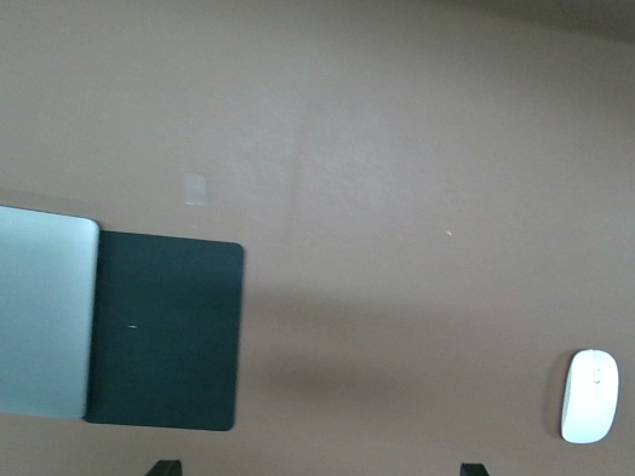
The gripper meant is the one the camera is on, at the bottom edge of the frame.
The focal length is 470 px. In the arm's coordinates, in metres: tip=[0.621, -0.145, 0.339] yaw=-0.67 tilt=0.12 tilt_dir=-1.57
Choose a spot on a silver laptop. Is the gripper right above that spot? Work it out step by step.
Silver laptop: at (28, 263)
Spot straight below the gripper: (317, 295)
Gap right in the picture ~ -0.285 m
Gap up in the picture ~ 0.044 m
Picture right, in the arm's axes = (cos(yaw), sin(yaw)) = (cos(-0.67), sin(-0.67)) = (0.784, -0.621)
Picture up, in the arm's axes = (-sin(yaw), cos(yaw)) = (0.621, 0.784)
Move = gap right * picture right + gap up * picture up = -0.285 * (0.784, -0.621) + 0.044 * (0.621, 0.784) = (-0.196, 0.211) m
Goal = tip + move = (0.621, -0.145) + (-0.196, 0.211) = (0.425, 0.066) m
Distance to move = sqrt((-0.196)**2 + 0.211**2) = 0.288 m
Lined up (within 0.02 m)? 0.288 >= 0.02, so no
